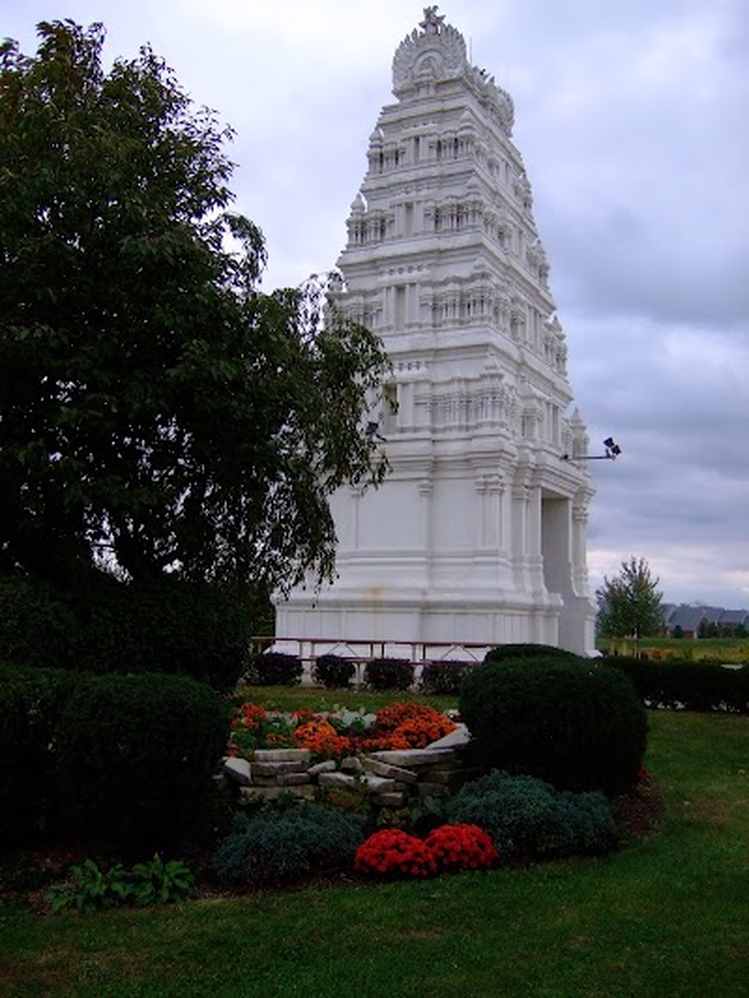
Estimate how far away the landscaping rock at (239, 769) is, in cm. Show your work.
Opposite edges: (239, 757), (239, 786)
Real size ≈ 27.2 cm
Size in pixels = 786 - 757 = 29 px
Focal length ≈ 970 px
Depth = focal length × real size / size in pixels = 970 × 27.2 / 29 = 909.8 cm
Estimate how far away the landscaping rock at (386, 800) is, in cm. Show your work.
Opposite edges: (372, 801), (404, 800)
Real size ≈ 31.0 cm
Size in pixels = √((404 - 372)² + (801 - 800)²) = 32 px
Depth = focal length × real size / size in pixels = 970 × 31.0 / 32 = 939.7 cm
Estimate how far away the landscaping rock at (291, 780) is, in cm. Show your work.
Opposite edges: (276, 781), (310, 778)
Real size ≈ 33.5 cm
Size in pixels = √((310 - 276)² + (781 - 778)²) = 34 px
Depth = focal length × real size / size in pixels = 970 × 33.5 / 34 = 955.7 cm
